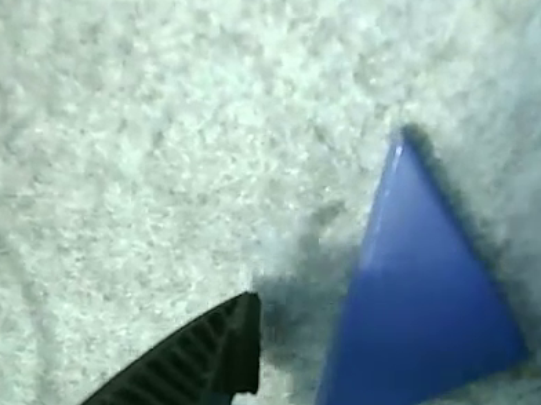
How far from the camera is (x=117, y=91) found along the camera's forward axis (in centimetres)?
11.5

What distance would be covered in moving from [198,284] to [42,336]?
0.038m

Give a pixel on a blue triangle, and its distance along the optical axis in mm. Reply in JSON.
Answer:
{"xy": [423, 262], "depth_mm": 109}

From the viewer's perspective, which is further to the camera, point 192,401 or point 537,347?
point 537,347

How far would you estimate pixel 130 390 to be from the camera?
9.6 cm

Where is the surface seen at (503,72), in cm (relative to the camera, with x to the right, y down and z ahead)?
(3.9, -2.2, 10.3)

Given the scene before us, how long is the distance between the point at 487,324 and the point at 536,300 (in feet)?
0.045

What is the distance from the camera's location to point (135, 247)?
126 mm

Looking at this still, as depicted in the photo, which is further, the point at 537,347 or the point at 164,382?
the point at 537,347

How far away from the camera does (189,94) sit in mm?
113

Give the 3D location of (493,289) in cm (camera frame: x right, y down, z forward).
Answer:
(4.0, 1.6, 10.9)

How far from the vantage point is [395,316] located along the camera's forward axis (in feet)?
0.371

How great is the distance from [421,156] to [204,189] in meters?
0.041

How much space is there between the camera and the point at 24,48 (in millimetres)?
115

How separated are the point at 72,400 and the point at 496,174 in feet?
0.340

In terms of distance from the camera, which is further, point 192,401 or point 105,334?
point 105,334

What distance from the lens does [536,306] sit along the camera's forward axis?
11.8 centimetres

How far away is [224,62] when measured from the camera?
0.361 ft
